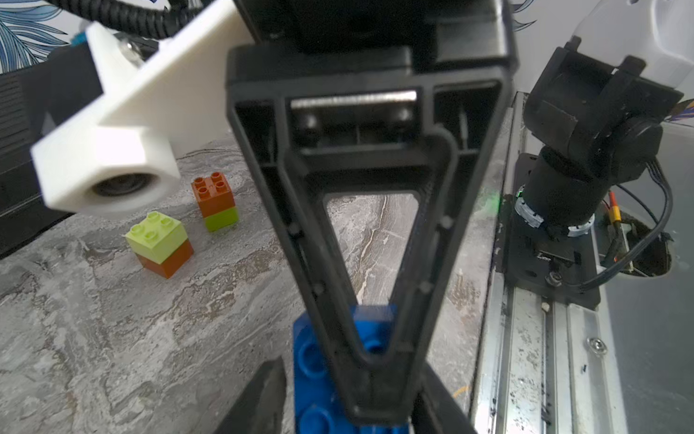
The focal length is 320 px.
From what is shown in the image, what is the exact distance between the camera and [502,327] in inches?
10.14

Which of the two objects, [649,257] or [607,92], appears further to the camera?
[649,257]

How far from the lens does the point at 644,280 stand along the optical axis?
0.28m

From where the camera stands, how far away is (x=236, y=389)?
221 millimetres

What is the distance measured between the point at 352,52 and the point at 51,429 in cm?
28.2

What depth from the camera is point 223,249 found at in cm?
30.3

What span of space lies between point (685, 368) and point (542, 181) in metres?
0.16

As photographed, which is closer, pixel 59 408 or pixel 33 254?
pixel 59 408

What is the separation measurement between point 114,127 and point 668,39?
0.959ft

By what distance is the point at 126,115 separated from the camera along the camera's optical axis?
88 millimetres

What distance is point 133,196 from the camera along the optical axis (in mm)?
101

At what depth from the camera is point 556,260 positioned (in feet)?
0.94

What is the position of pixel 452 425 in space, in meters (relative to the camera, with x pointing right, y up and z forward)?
(0.023, -0.042, 0.070)

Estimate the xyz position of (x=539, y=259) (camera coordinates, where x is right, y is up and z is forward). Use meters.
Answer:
(0.174, -0.035, 0.288)

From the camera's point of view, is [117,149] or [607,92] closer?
[117,149]

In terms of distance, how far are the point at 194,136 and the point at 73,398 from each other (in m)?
0.23

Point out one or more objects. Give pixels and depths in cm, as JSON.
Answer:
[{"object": "blue lego brick", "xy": [321, 402], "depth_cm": 8.9}]

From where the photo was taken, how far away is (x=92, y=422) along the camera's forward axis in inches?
8.15
